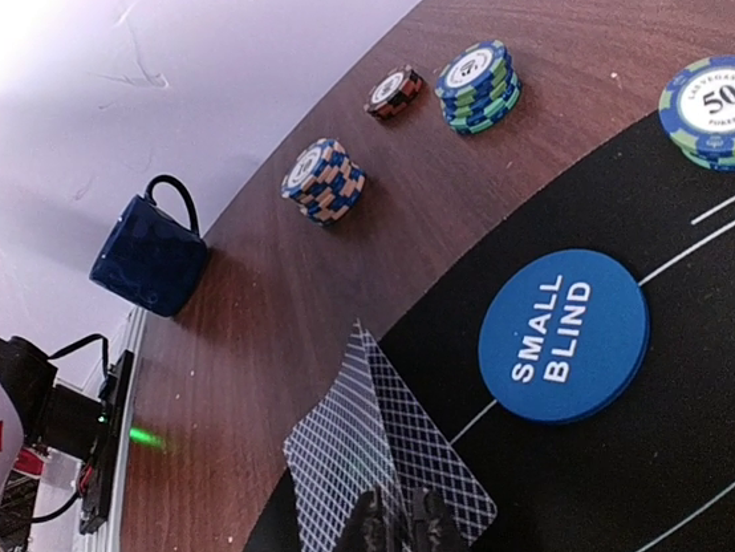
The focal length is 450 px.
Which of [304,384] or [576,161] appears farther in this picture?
[304,384]

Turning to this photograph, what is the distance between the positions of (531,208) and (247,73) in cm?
38.0

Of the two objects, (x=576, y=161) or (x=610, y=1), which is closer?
(x=576, y=161)

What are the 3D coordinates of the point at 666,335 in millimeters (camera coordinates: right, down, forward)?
(69, 14, 88)

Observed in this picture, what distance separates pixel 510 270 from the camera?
5.30 inches

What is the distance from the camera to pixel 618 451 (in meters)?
0.084

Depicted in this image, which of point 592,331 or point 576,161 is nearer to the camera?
point 592,331

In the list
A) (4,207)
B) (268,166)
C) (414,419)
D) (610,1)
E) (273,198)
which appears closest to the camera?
(414,419)

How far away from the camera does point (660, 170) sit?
108 mm

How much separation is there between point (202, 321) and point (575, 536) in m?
0.296

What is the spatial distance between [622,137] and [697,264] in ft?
0.178

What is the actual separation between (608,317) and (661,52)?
0.111 m

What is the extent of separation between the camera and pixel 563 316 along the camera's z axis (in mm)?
108

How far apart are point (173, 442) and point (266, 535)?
140 mm

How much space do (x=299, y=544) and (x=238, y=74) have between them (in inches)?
16.69

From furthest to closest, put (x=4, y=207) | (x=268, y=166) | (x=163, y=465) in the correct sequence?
(x=4, y=207) → (x=268, y=166) → (x=163, y=465)

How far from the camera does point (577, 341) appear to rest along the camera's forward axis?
0.102 m

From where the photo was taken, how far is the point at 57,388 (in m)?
0.348

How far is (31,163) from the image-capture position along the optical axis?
0.411 m

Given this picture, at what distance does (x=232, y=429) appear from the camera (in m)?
0.214

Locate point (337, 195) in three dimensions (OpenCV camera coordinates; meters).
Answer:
(-0.016, -0.042, 0.233)

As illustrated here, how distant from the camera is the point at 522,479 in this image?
0.321 ft

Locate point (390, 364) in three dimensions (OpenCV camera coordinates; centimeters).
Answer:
(0.8, 3.0, 15.1)
